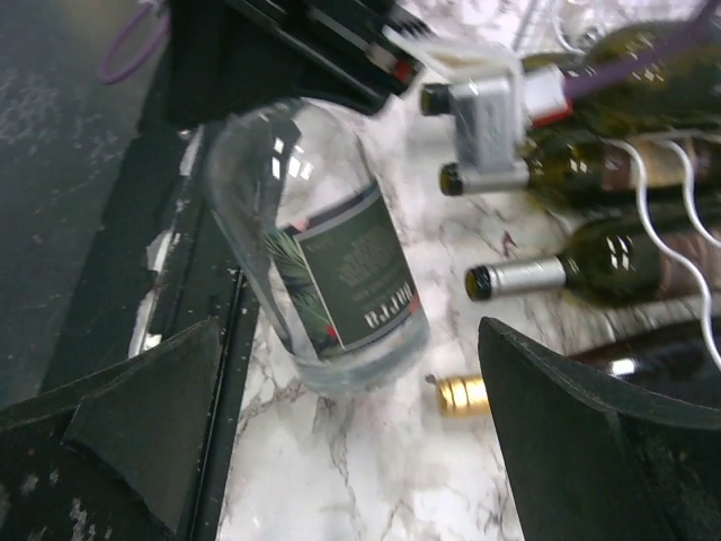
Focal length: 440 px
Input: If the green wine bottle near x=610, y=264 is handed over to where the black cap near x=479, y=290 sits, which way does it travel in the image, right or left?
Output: left
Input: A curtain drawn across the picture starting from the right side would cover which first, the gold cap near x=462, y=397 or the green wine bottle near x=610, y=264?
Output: the green wine bottle
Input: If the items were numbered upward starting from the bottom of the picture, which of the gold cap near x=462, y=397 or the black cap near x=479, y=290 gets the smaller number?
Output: the gold cap
